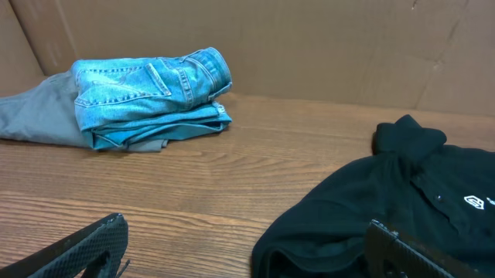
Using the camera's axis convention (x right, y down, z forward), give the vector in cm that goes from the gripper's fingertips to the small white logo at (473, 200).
(30.3, 4.8, 23.9)
